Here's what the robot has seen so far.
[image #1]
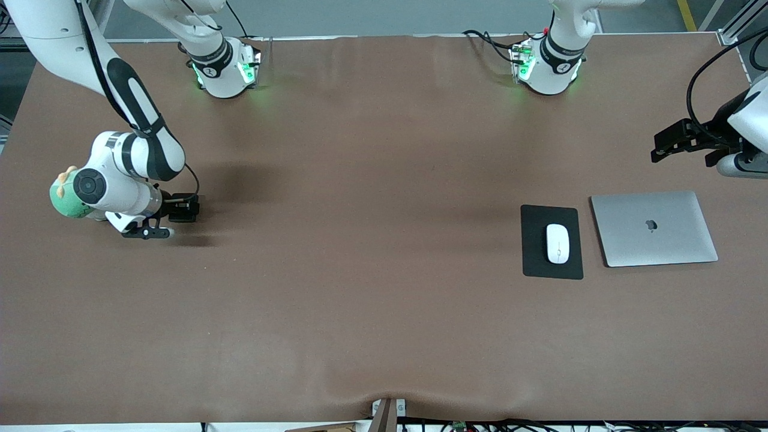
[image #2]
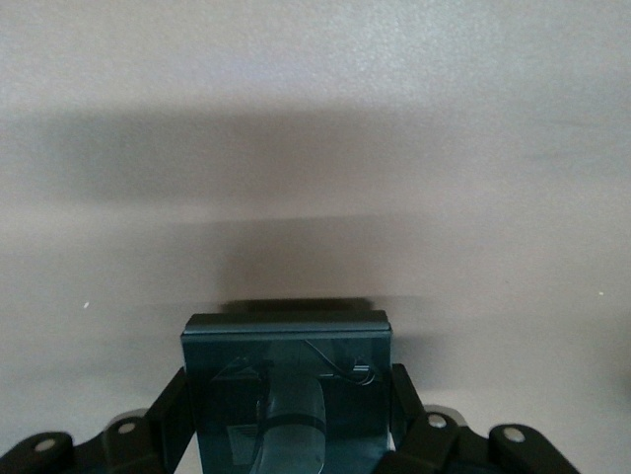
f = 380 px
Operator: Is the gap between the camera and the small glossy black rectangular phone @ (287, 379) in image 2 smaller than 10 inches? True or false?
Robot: True
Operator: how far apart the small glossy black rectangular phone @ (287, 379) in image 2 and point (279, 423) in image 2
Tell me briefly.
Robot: Around 0.6 inches, point to point.
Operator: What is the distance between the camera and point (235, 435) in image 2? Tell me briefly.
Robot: Estimated at 5.4 inches.
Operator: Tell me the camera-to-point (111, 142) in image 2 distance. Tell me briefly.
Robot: Maybe 5.0 inches.
